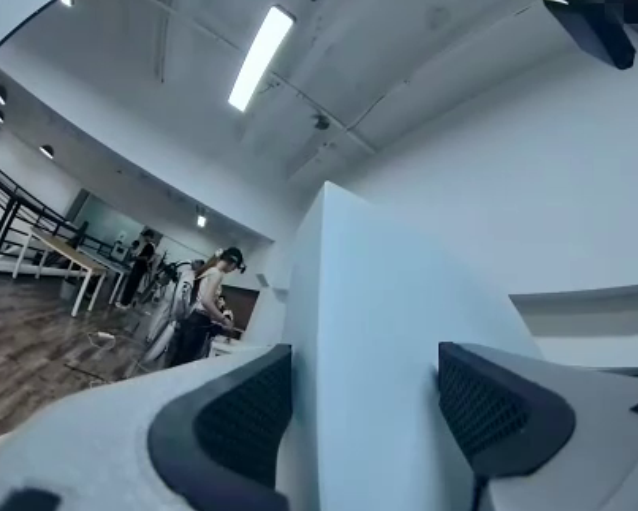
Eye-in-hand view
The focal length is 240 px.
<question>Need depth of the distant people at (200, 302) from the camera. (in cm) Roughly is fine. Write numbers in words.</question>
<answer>two hundred six centimetres</answer>
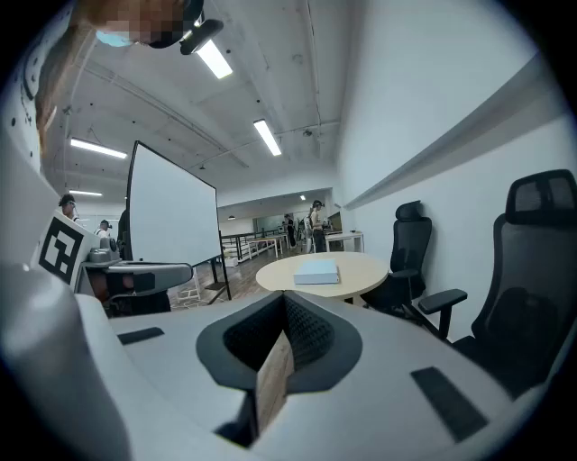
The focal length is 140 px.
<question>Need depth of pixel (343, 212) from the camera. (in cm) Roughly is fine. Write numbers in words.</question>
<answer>three hundred seventy-one centimetres</answer>
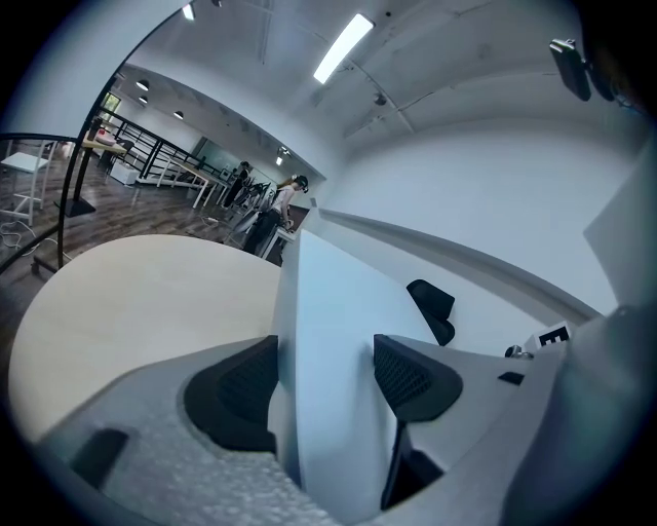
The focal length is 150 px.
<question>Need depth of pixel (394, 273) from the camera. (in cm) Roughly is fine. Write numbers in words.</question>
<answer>one hundred thirty-one centimetres</answer>
